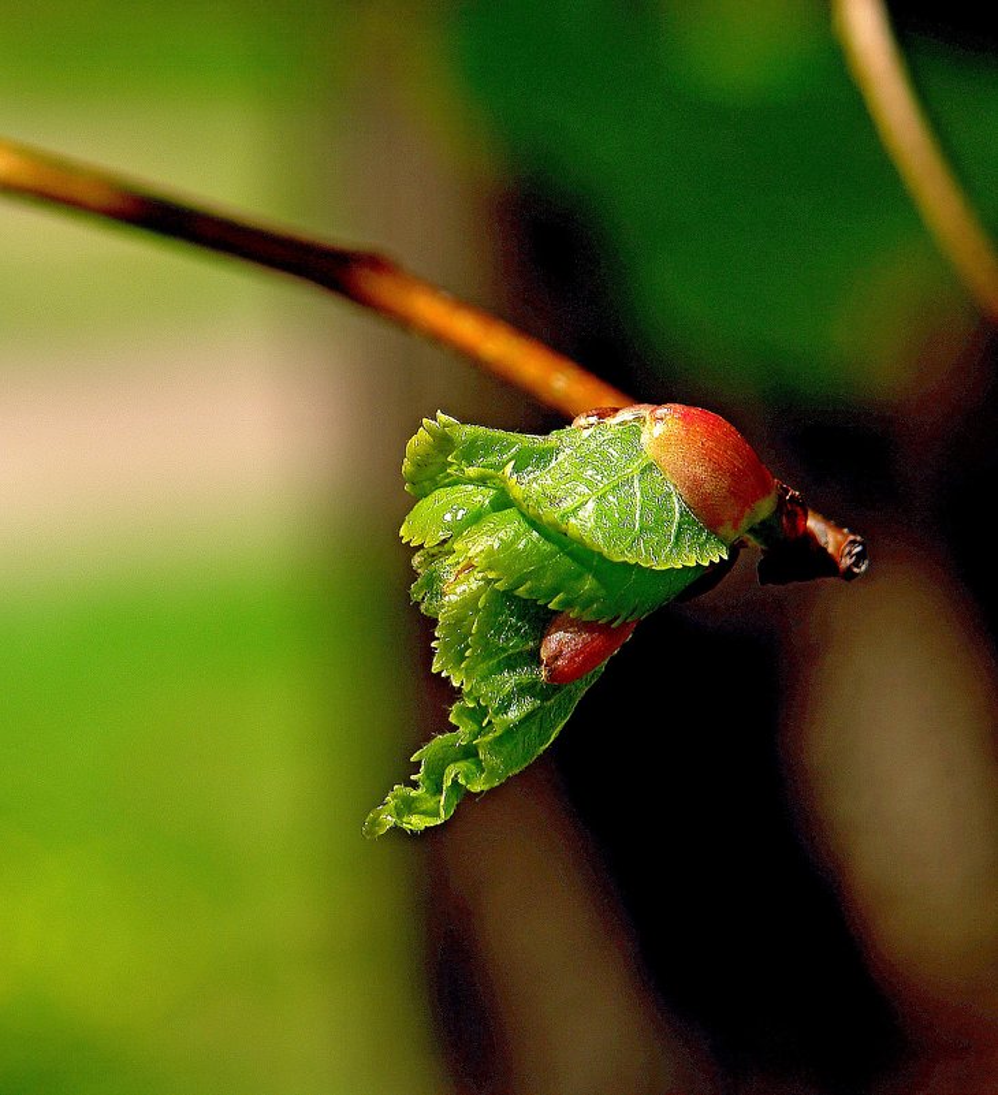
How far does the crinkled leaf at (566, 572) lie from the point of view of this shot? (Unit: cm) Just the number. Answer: 9.0
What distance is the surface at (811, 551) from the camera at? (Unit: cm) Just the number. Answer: 9.7
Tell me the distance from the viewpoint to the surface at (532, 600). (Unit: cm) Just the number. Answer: 9.2
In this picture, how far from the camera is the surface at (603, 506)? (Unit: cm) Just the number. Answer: 8.9
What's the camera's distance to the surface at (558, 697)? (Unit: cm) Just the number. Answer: 9.3
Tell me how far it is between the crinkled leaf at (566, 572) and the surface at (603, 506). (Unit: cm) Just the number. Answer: 0.4
